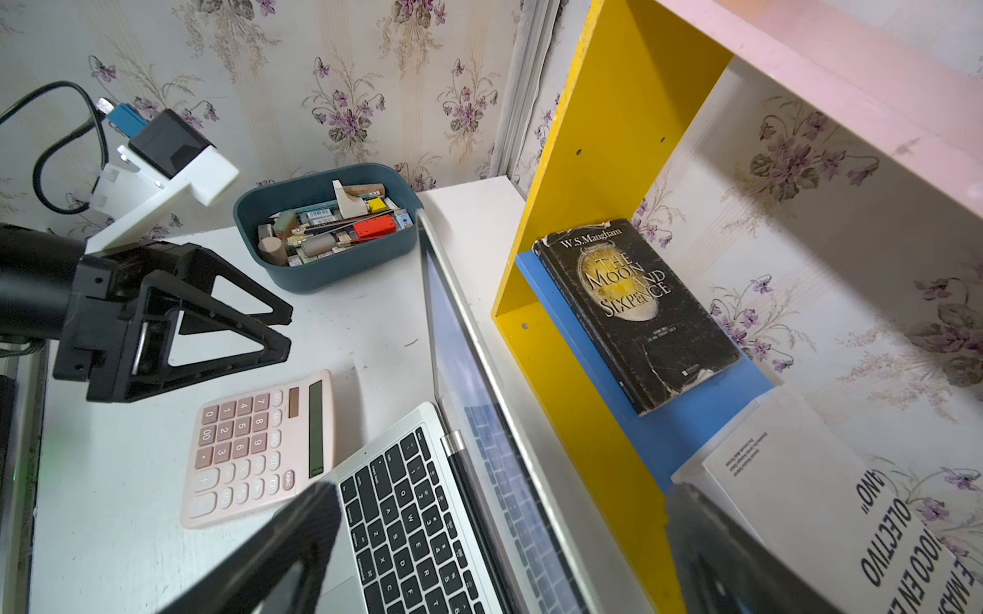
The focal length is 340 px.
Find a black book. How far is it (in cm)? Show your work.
Location: (663, 346)
Edges: (588, 225), (692, 387)
Size in the image = sqrt((692 - 588)^2 + (387 - 225)^2) = 193 px
True size: about 21.4 cm
Depth = focal length * true size / size in the image = 340 * 21.4 / 193 = 37.7 cm
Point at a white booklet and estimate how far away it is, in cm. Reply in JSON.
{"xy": [776, 469], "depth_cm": 28.8}
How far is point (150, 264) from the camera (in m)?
0.213
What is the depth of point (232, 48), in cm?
44.1
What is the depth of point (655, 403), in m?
0.326
